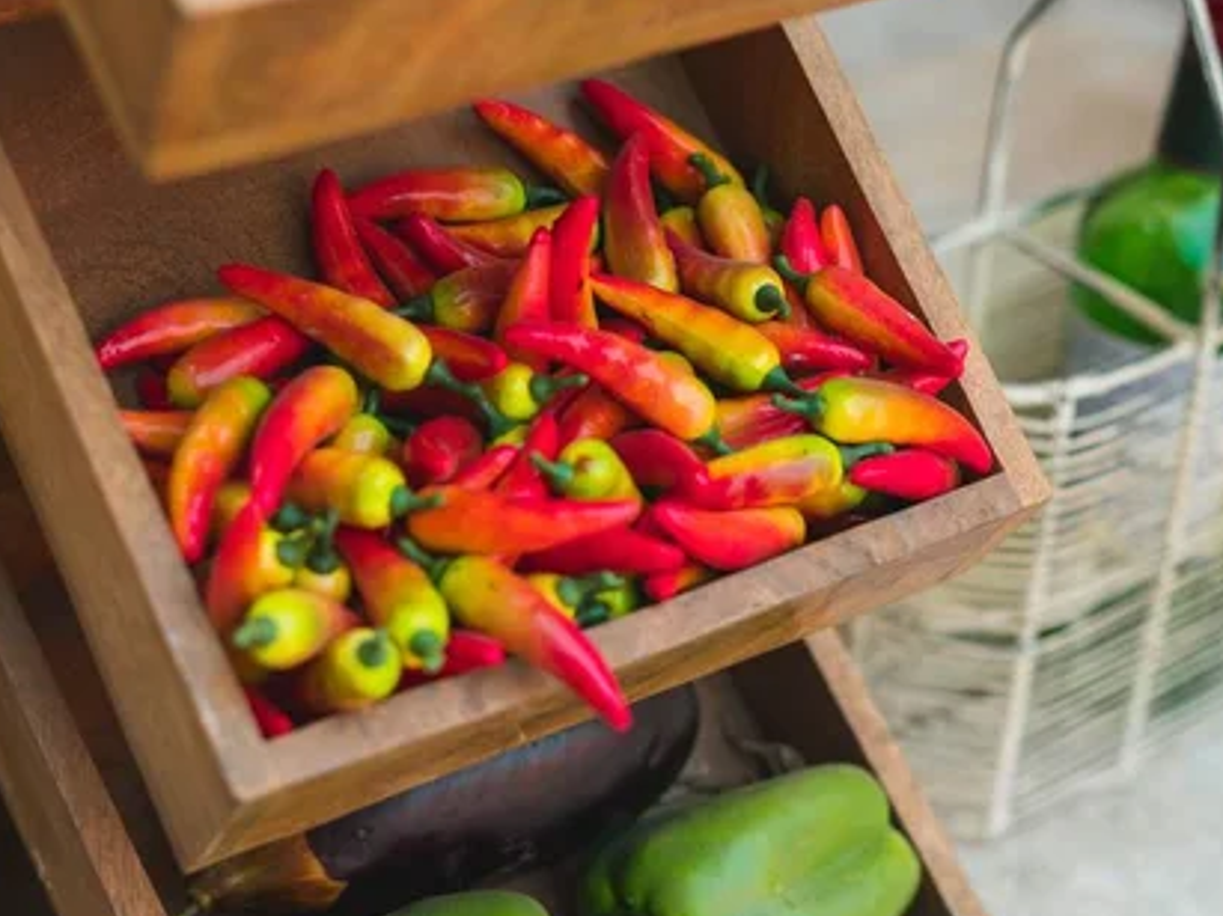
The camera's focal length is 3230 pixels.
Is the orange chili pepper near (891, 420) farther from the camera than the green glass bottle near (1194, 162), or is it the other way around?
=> The green glass bottle.
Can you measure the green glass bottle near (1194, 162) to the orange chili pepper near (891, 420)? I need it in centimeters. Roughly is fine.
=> 38cm.
